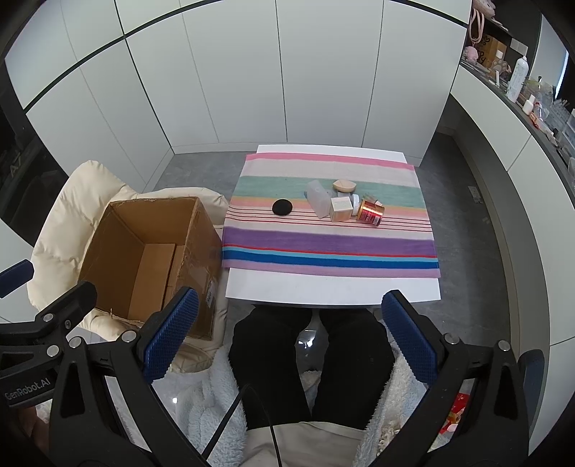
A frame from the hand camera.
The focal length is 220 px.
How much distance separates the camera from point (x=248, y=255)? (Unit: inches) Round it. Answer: The scene depth at point (x=248, y=255) is 21 in.
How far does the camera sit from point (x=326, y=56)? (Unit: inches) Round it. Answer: The estimated depth of point (x=326, y=56) from the camera is 31 in.
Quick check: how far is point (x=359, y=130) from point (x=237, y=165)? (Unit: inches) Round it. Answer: Measured in 3D, the distance from point (x=359, y=130) to point (x=237, y=165) is 31 in.
